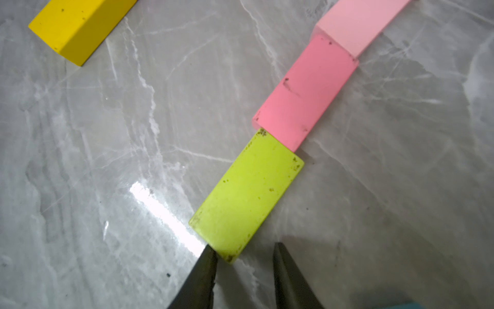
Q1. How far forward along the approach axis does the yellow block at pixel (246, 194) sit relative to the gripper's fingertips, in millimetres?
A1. approx. 8 millimetres

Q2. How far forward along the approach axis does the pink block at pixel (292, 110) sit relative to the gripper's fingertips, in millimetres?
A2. approx. 31 millimetres

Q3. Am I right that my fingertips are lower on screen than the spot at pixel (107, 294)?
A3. no

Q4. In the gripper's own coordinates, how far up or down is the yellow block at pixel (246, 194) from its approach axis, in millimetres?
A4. up: 31 millimetres

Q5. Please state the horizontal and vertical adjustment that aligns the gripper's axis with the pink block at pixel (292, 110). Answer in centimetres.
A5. right: 2.4 centimetres; up: 6.6 centimetres

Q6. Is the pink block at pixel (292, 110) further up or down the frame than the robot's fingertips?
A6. up

